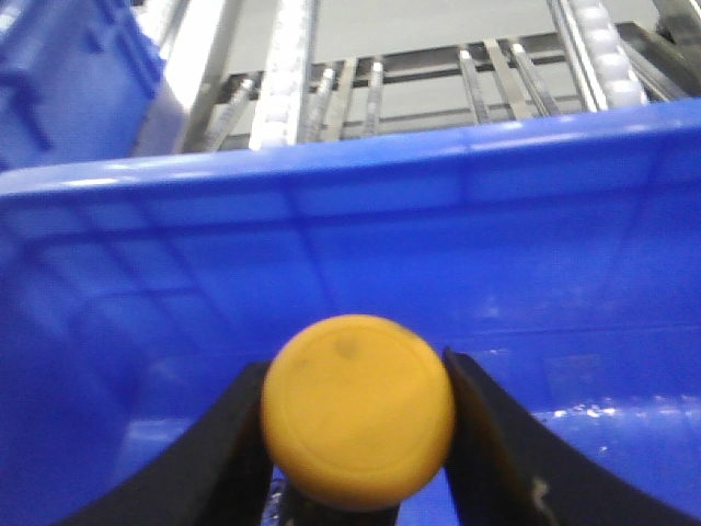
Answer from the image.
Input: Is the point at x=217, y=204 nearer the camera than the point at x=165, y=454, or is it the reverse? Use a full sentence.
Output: Checking the point at x=217, y=204 against the point at x=165, y=454, the one with less depth is the point at x=165, y=454.
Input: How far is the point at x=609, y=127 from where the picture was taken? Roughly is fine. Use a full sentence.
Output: From where the picture was taken, the point at x=609, y=127 is about 20cm away.
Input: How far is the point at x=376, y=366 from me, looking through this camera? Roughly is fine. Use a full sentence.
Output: From where the picture was taken, the point at x=376, y=366 is about 10cm away.
